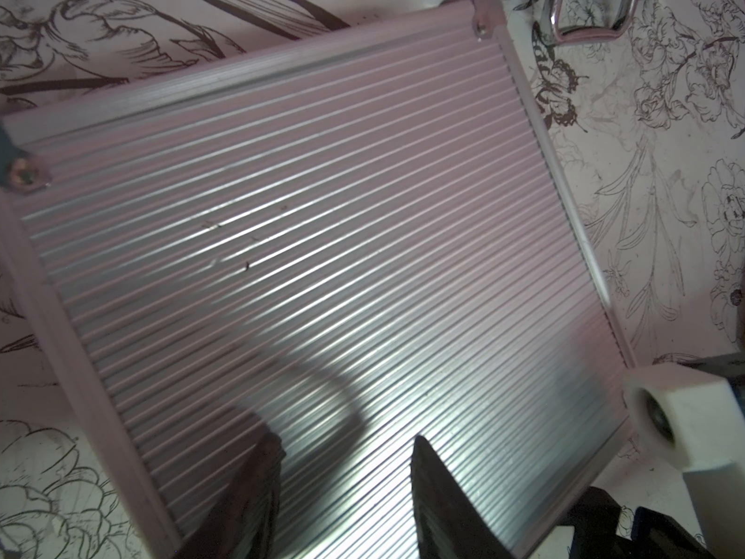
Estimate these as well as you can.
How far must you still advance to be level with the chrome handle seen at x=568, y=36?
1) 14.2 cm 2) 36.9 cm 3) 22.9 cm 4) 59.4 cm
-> 3
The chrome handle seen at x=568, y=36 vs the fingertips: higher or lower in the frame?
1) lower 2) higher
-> 2
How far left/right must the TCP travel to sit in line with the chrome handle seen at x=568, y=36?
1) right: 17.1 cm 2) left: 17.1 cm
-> 1
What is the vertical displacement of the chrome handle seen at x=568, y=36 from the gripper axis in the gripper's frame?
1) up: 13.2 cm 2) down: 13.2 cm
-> 1
